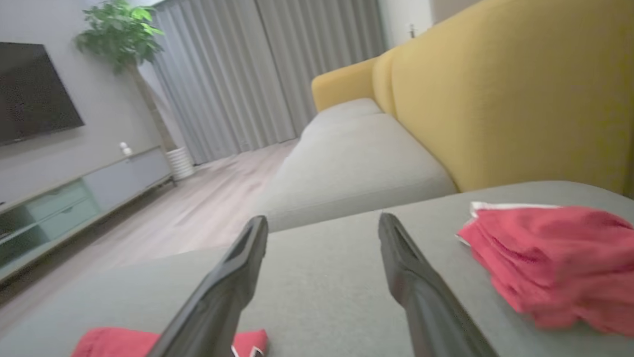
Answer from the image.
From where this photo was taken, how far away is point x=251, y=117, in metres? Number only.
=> 4.058
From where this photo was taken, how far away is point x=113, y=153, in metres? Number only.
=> 2.874
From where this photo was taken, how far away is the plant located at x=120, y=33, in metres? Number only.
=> 2.900
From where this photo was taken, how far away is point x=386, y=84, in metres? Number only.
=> 1.713
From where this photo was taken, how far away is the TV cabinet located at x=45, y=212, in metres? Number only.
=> 1.851
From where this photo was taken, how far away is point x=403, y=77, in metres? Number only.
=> 1.223
